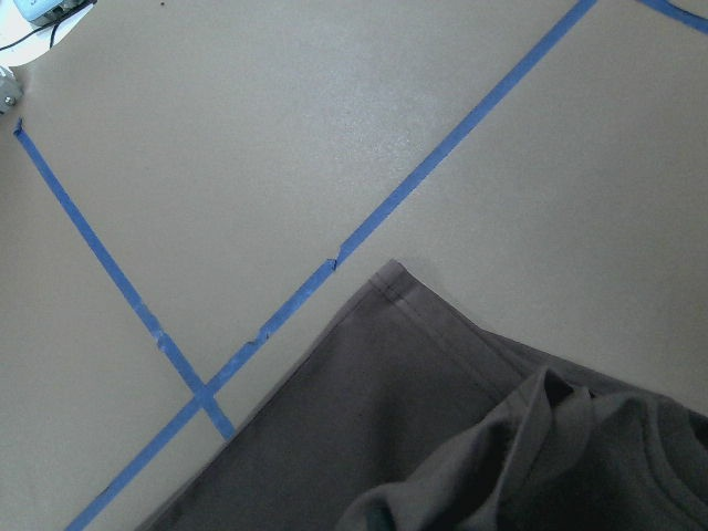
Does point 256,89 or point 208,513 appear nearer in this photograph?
point 208,513

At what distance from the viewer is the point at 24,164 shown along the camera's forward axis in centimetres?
47.7

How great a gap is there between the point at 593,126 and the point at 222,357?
0.283 meters

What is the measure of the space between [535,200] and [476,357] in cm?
10.4

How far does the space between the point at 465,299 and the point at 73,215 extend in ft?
1.111

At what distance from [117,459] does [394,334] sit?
0.692 ft

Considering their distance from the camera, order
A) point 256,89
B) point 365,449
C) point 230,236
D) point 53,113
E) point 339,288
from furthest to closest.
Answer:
1. point 53,113
2. point 256,89
3. point 230,236
4. point 339,288
5. point 365,449

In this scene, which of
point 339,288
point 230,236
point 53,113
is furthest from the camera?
point 53,113

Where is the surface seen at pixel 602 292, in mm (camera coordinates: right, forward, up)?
(139, 287, -16)

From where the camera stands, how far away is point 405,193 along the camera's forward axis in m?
0.344

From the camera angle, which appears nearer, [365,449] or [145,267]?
[365,449]

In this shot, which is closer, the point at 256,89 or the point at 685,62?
the point at 685,62

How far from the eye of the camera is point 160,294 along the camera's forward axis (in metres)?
0.382

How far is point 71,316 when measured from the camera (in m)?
0.403

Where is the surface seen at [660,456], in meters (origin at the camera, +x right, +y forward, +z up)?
(0.146, 0.244, -0.092)

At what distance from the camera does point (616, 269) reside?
288mm

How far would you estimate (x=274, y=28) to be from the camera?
0.430 metres

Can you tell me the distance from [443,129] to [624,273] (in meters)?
0.148

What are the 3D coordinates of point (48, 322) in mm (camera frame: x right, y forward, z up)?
(-246, 408, -47)

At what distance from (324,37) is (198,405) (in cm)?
29.6

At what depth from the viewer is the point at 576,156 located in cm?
31.5

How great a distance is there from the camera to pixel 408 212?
0.339 m

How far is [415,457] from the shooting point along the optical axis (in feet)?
0.947
